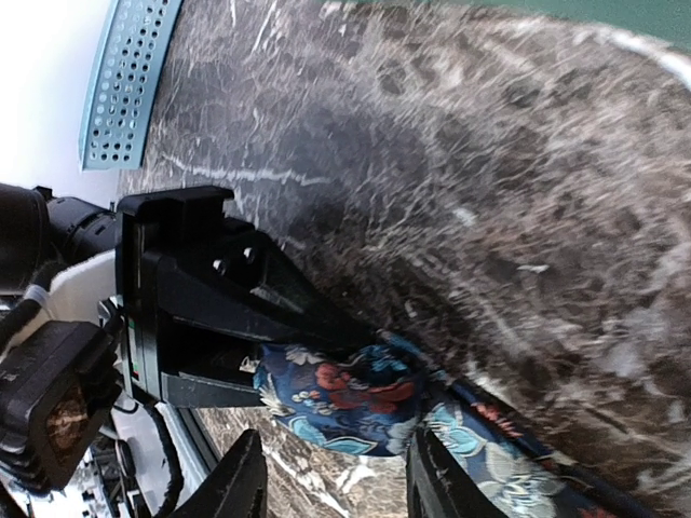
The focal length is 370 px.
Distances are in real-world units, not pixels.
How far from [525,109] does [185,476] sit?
43.9 cm

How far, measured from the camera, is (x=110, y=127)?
0.382 m

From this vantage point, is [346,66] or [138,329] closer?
[138,329]

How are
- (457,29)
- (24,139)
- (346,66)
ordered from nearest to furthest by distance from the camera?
(457,29) < (346,66) < (24,139)

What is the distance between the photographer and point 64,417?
79mm

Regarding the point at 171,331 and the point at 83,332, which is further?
the point at 171,331

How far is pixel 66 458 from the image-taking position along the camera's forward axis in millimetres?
79

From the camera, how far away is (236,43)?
24.1 cm

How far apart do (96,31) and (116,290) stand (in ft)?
1.981

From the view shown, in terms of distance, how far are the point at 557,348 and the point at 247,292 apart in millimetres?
104

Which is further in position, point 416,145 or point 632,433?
point 416,145

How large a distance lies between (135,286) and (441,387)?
0.122m

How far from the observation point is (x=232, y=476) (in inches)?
2.69

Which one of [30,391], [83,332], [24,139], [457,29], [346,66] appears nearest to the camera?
[30,391]

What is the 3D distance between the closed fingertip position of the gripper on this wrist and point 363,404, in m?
0.018

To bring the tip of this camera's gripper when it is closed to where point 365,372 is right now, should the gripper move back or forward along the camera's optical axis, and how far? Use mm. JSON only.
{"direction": "forward", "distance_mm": 20}

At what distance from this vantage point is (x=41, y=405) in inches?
2.72

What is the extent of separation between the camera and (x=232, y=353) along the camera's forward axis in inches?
5.95

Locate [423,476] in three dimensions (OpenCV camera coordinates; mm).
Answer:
(21, 52, 77)

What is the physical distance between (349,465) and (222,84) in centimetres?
26.9

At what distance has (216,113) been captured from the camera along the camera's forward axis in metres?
0.260

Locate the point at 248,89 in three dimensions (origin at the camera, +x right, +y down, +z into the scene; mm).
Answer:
(-58, -114, 225)

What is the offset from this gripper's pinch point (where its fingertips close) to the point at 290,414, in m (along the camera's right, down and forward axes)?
(-0.015, -0.001, 0.021)

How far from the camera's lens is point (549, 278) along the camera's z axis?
0.323ft

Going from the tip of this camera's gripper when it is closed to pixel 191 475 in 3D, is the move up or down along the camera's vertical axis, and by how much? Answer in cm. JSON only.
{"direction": "down", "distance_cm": 17.2}

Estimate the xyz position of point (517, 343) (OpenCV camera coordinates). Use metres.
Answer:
(0.058, 0.027, 0.106)

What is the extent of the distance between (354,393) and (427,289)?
0.047m
